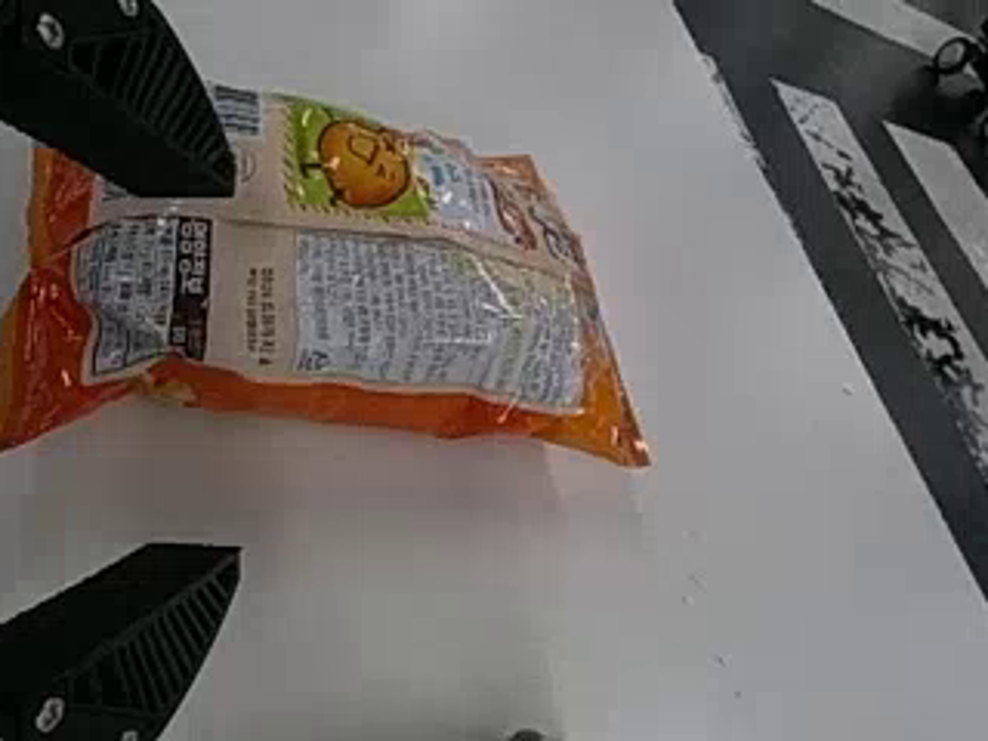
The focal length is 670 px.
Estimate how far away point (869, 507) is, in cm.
38.6
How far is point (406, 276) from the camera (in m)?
0.232
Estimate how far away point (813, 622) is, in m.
0.324
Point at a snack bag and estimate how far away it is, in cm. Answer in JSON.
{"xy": [365, 294], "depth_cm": 22.1}
